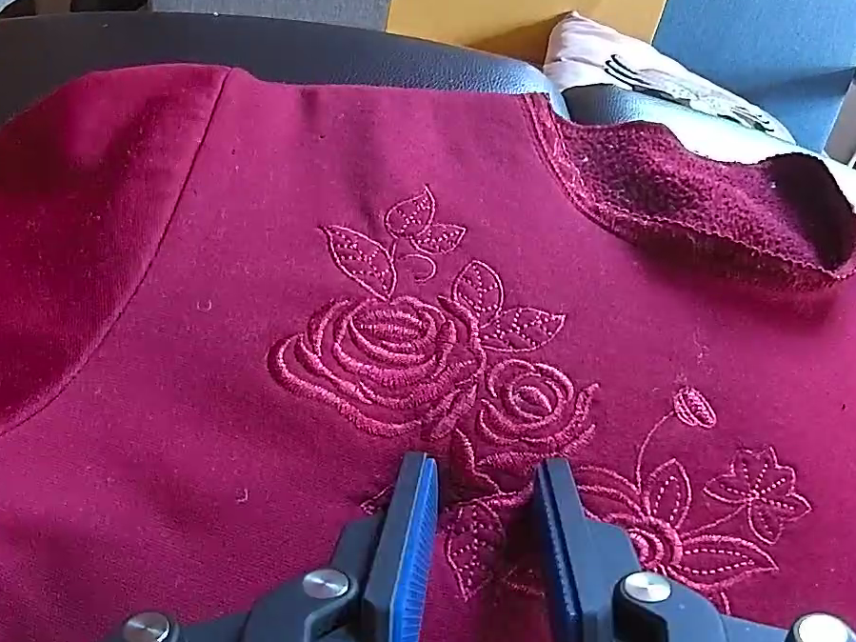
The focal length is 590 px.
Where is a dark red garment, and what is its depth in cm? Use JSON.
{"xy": [105, 366], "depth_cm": 10.8}
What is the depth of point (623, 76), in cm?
67.7
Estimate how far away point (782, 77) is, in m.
0.778
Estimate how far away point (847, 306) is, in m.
0.184
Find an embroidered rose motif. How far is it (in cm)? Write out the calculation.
Pixel: (401, 366)
Edge pixels: (270, 353), (481, 373)
Size in the image = sqrt((481 - 270)^2 + (373 - 353)^2) = 212 px
Actual size ≈ 4.9 cm
Depth = focal length * actual size / size in the image = 590 * 4.9 / 212 = 13.6 cm
